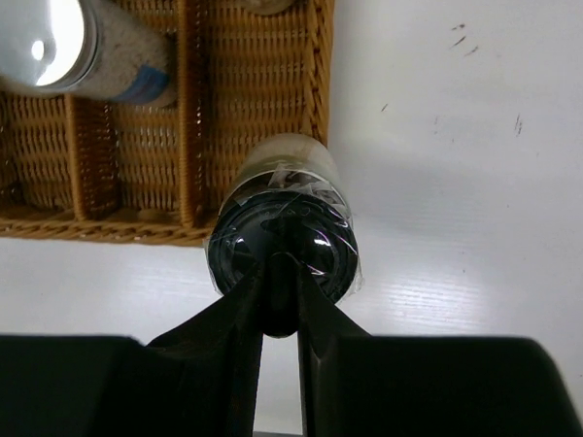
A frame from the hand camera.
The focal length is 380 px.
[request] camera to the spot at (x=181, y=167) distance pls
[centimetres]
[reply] 28.2cm.
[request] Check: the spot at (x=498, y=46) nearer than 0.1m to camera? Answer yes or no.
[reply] No.
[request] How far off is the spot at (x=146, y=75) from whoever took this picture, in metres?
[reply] 0.249m.
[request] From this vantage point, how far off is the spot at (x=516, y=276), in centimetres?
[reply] 35.6cm.
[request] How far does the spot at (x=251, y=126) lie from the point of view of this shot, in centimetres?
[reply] 32.8cm.
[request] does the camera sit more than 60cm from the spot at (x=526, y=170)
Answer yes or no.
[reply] No.
